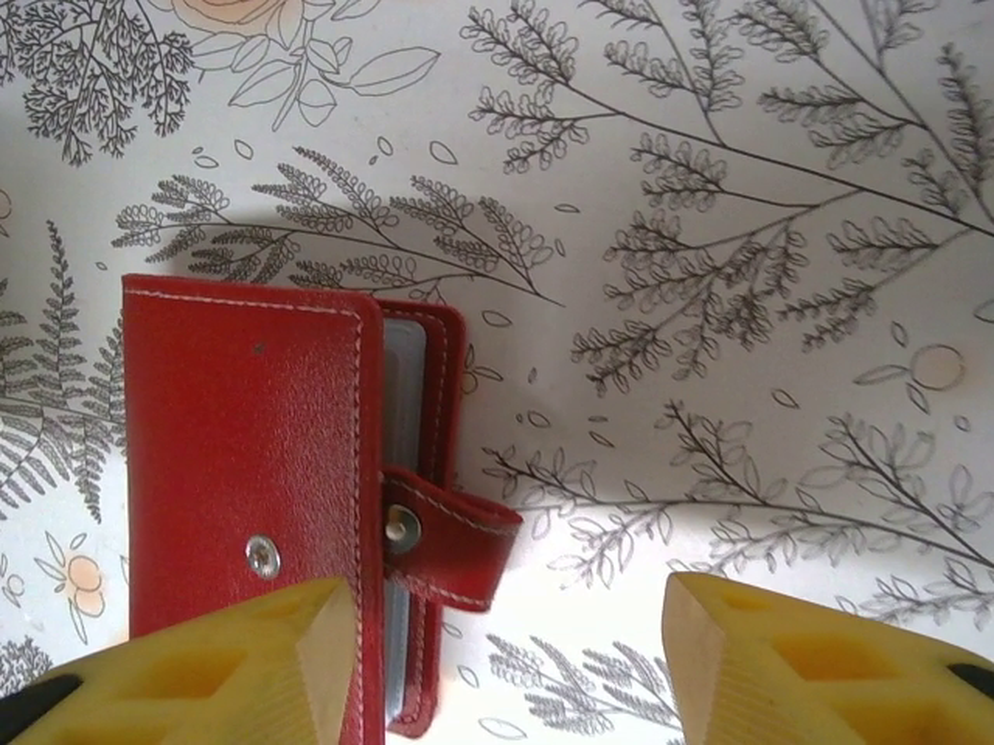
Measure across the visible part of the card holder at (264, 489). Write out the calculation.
True size ≈ 8.1 cm
Edges: (129, 509), (508, 509)
Size in pixels = 508 - 129 = 379 px
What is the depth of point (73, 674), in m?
0.064
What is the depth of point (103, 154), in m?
0.146
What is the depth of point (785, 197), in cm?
11.6
